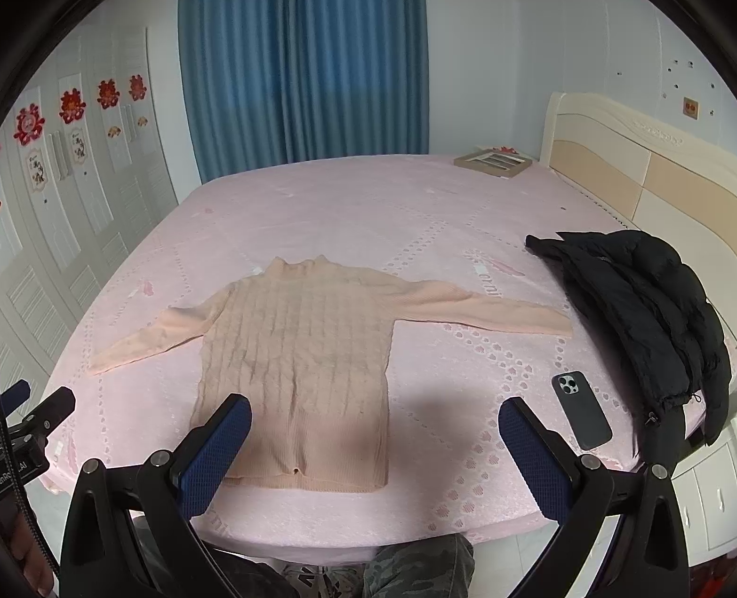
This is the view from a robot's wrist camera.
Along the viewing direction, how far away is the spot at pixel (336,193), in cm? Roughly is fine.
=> 107 cm or so.
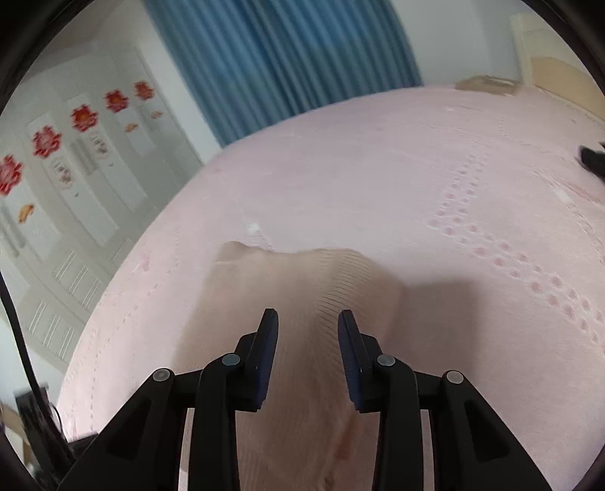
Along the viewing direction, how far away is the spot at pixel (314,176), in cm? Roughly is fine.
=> 49 cm or so.
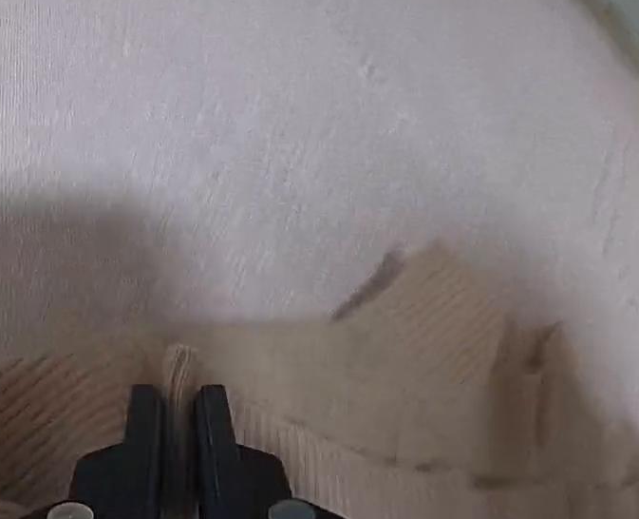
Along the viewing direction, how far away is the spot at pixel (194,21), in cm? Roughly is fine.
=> 26 cm or so.
